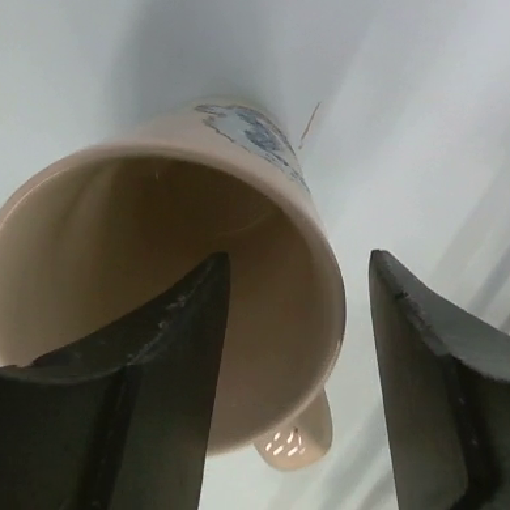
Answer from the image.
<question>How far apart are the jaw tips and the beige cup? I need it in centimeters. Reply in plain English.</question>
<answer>Looks like 7.7 centimeters.</answer>
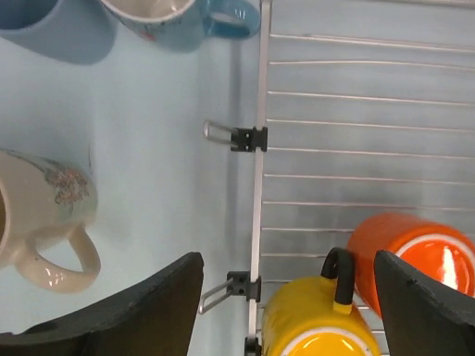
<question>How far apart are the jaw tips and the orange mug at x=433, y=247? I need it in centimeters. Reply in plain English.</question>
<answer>Looks like 13.7 centimeters.</answer>
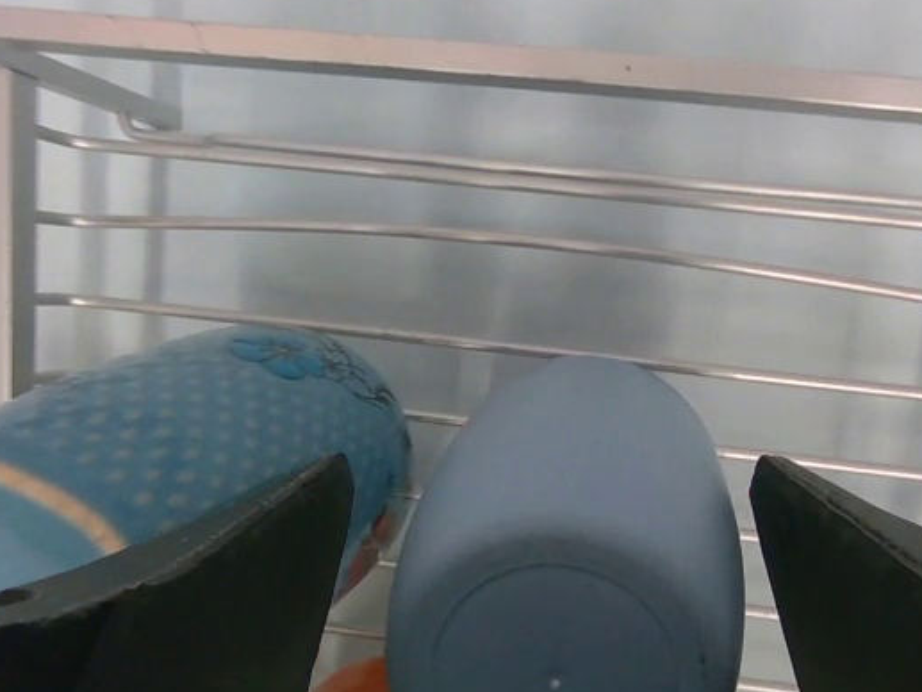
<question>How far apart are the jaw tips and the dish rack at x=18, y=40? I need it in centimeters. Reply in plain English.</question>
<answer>Looks like 15.3 centimeters.</answer>
